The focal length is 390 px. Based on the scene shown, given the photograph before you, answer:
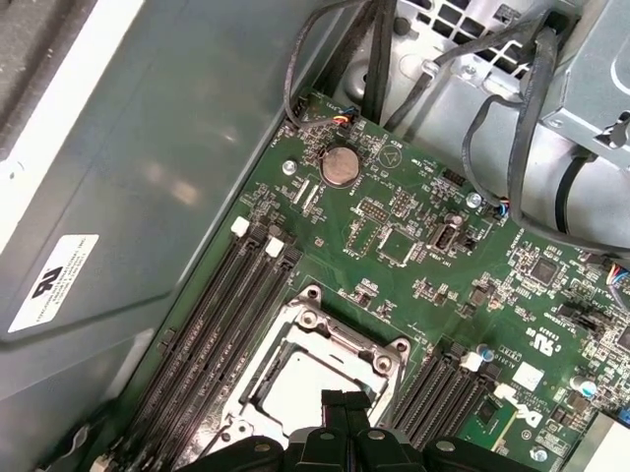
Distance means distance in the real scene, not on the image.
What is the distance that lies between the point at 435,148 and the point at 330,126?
63 mm

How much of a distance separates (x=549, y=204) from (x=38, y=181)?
237 mm

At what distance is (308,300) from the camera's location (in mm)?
211

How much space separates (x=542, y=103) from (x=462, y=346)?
0.12 metres

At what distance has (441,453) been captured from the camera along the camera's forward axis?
9.3cm

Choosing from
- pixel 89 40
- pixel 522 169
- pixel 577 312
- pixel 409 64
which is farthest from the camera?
pixel 409 64

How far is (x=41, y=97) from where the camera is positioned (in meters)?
0.07

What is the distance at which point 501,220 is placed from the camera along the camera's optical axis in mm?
208

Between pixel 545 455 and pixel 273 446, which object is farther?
pixel 545 455

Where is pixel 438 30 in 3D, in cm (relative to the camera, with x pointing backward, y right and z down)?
(-21.2, 6.8, -11.6)

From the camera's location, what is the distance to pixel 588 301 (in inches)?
8.11

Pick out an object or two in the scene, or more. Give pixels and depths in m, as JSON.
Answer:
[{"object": "small silver-grey square cpu", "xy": [296, 392], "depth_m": 0.206}, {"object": "thin square silver cpu cover", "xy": [335, 335], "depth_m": 0.206}]

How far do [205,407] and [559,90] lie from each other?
8.64 inches

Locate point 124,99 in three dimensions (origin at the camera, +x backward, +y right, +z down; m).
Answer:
(-0.092, -0.045, -0.034)

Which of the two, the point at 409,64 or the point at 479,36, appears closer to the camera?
the point at 479,36

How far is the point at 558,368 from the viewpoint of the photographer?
207 mm

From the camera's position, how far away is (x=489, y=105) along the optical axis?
208 mm

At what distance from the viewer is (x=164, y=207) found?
146mm
